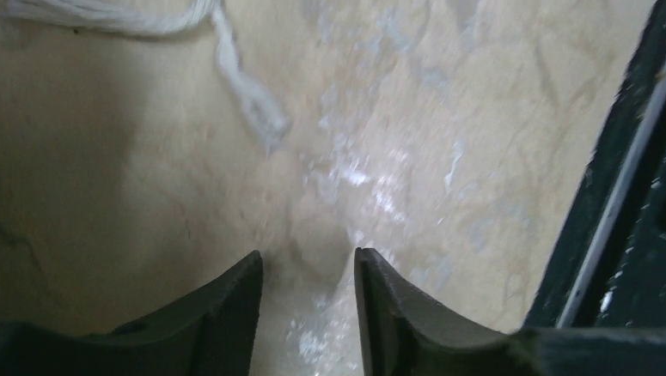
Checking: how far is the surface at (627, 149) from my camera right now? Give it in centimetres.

19.1 cm.

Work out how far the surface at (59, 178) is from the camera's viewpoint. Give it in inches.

5.5 in.

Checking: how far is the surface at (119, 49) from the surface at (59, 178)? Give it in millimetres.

54 mm.

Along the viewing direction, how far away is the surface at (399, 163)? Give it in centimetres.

16.6 cm.

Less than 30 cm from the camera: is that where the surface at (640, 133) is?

Yes.

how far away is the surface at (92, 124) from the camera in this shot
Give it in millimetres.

140 mm.

